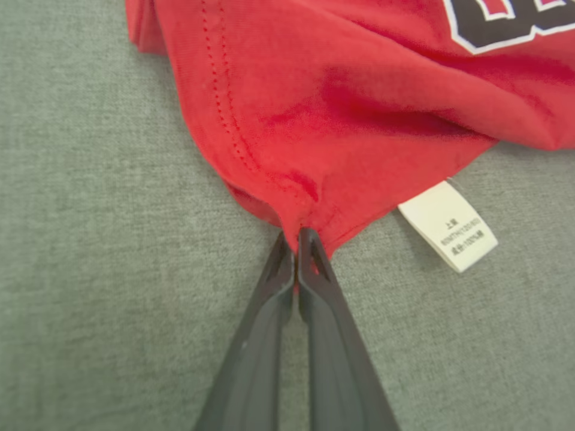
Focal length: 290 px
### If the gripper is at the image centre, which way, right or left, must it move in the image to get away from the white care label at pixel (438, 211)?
left

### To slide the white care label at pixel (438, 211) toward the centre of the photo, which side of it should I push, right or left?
right

